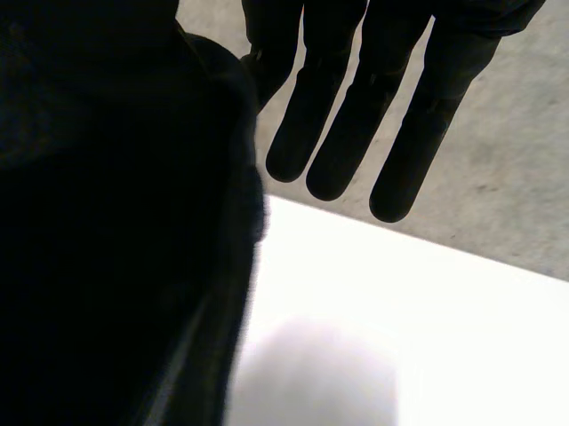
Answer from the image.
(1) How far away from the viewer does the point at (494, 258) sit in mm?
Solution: 583
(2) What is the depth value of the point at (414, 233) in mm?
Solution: 609
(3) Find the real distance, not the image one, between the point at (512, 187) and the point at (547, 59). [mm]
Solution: 184
